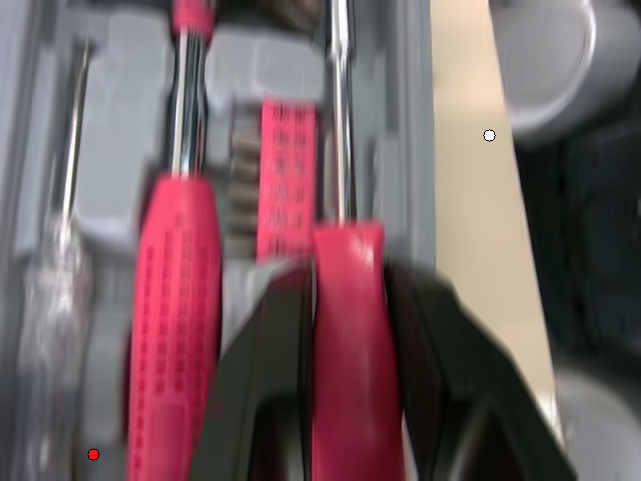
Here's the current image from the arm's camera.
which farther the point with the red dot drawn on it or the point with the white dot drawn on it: the point with the white dot drawn on it
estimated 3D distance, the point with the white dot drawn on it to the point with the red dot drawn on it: 16.4 centimetres
